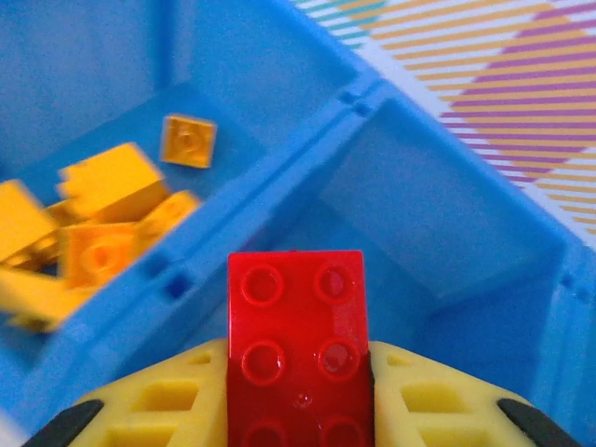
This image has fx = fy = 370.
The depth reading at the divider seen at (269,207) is 15.1 centimeters.
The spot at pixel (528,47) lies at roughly 23.4 centimeters from the camera.
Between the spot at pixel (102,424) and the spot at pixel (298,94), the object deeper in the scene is the spot at pixel (298,94).
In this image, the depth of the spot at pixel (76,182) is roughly 18.7 centimeters.
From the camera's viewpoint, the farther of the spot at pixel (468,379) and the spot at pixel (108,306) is the spot at pixel (108,306).
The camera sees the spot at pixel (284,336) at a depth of 8.0 centimeters.
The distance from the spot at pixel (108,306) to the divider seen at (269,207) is 6.9 centimeters.
